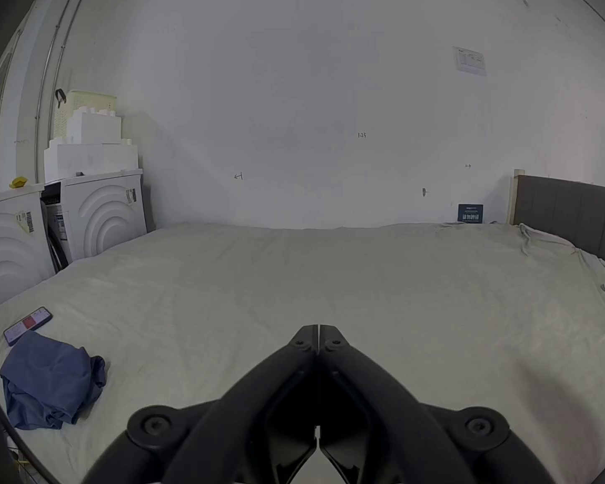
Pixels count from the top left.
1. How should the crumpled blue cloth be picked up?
Pinch a raised fold between the jaws and lift it gently.
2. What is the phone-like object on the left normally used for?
Calls, messages and apps
3. Distance between the spot @ (351, 294) and the point at (178, 327) please
Give it in inches.
14.7 in
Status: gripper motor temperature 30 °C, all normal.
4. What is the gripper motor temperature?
30 °C
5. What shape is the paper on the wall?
Roughly rectangular
